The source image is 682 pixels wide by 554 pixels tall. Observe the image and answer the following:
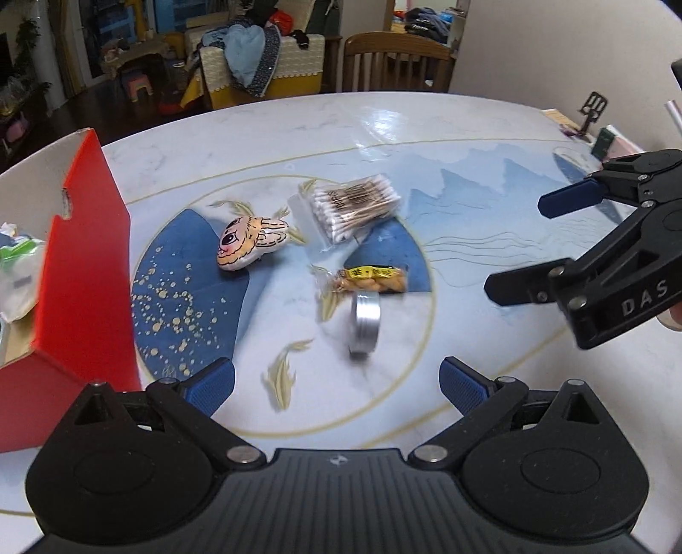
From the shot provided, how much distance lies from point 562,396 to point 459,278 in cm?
18.7

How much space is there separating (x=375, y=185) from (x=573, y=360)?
0.774 feet

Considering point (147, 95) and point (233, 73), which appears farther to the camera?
point (147, 95)

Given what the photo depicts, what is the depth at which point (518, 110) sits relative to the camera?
21.93 inches

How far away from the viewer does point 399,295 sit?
0.786 ft

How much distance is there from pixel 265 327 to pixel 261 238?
64mm

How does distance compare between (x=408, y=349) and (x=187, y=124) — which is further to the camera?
(x=187, y=124)

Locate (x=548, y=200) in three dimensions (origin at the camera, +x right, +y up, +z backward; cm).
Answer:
(15.2, 6.1, -18.8)

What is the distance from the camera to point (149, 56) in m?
2.002

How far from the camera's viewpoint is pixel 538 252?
0.285m

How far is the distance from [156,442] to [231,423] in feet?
0.426

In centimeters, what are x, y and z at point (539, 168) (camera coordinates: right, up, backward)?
(30.9, 17.9, -39.6)

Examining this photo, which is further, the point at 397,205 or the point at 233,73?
the point at 233,73

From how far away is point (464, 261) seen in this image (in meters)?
0.267

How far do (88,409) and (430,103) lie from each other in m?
0.598

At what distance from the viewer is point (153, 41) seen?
2213mm

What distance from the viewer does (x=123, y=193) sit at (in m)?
0.293

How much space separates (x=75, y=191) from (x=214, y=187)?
0.165 meters

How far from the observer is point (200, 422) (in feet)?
0.234

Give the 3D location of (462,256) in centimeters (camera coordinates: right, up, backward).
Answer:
(11.1, 2.5, -26.9)

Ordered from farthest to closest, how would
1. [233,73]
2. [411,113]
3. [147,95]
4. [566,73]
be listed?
[147,95]
[233,73]
[566,73]
[411,113]

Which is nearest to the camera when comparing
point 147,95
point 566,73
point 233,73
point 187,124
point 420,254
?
point 420,254

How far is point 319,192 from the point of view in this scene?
28.0 cm
